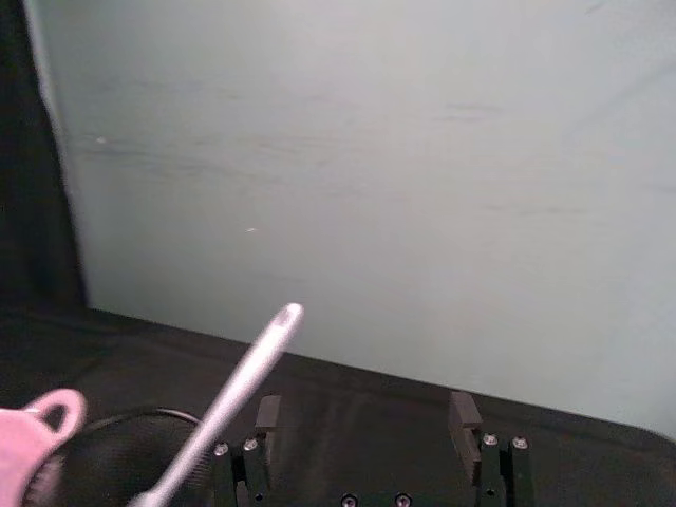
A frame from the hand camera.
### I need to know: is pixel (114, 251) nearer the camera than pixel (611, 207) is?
no

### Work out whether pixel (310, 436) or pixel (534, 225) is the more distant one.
pixel (534, 225)

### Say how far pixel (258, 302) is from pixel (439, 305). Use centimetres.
35.7 cm

